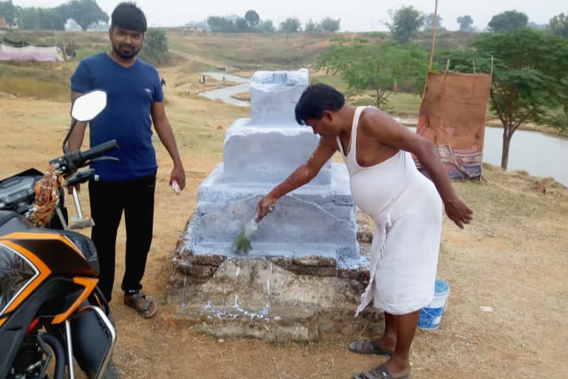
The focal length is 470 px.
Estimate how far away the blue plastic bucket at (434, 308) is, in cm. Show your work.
Opposite edges: (442, 279), (425, 330)
Physical size ≈ 35.3 cm
Size in the image = √((442 - 425)² + (330 - 279)²) = 54 px
Distance from the camera = focal length · physical size / size in the image = 470 · 35.3 / 54 = 307.2 cm
